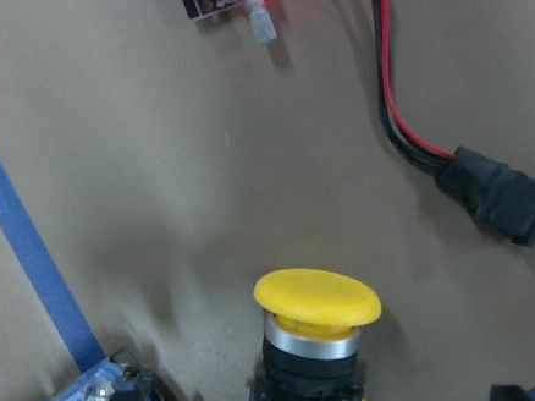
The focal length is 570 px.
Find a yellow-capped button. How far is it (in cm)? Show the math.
Pixel: (316, 305)
Opposite edges: (256, 298), (380, 308)
Apparent size = √((380 − 256)² + (308 − 298)²) = 124 px
True size ≈ 3.7 cm
Distance from the camera = focal length × true size / apparent size = 570 × 3.7 / 124 = 17.0 cm
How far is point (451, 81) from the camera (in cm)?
19.0
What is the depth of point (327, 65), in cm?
18.8
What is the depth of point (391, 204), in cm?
19.3
